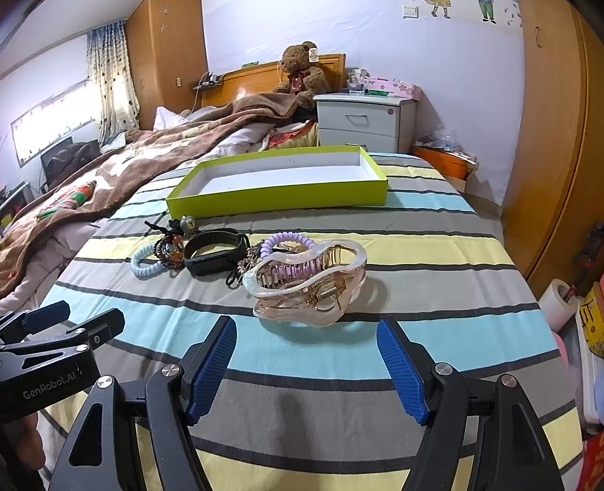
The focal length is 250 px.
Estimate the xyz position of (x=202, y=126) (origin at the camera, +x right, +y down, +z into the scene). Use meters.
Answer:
(-0.535, -0.647, 1.128)

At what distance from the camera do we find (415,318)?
0.159 metres

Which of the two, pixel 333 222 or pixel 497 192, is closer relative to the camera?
pixel 333 222

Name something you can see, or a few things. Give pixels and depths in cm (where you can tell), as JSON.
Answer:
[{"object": "teddy bear", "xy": [303, 74], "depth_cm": 109.0}, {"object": "lime green tray", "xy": [279, 196], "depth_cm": 27.6}, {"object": "paper roll", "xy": [560, 305]}, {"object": "white nightstand", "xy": [364, 120], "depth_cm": 93.5}]

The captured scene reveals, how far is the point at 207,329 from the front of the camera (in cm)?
16.5

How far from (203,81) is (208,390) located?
2406 mm

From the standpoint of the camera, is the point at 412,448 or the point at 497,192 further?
the point at 497,192

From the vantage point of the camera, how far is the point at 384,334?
105 mm

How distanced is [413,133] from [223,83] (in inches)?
63.07

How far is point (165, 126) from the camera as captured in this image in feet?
5.355

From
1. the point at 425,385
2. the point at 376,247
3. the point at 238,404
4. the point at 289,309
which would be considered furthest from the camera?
the point at 376,247

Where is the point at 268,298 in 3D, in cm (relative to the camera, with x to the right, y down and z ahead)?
(-2.1, 3.3, 14.8)

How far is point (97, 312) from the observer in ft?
0.579

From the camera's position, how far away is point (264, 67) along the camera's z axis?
1.447 m

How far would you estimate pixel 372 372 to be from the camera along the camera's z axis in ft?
0.430

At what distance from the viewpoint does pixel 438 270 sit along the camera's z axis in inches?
7.58

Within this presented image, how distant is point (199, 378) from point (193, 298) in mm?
132

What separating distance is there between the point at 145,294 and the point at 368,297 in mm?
201
